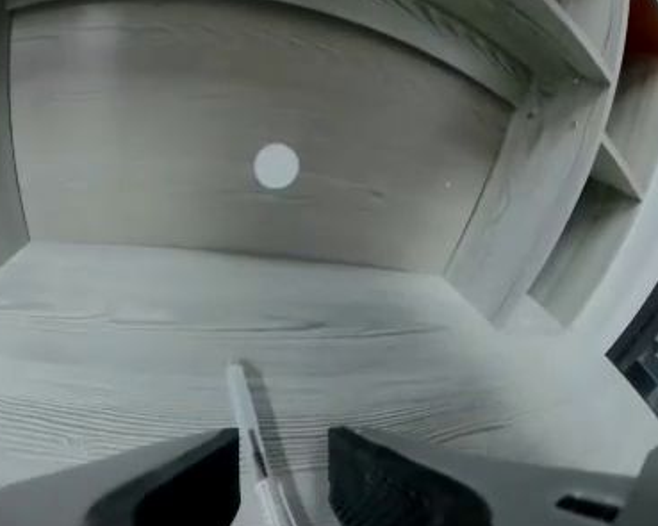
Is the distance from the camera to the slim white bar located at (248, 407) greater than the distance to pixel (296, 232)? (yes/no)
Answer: No
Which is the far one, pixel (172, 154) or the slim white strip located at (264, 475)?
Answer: Pixel (172, 154)
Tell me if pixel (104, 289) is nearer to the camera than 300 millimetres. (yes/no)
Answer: Yes
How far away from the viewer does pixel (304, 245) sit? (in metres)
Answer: 0.350 metres
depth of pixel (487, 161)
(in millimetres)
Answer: 366 millimetres
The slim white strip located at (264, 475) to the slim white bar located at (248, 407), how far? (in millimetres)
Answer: 45 millimetres
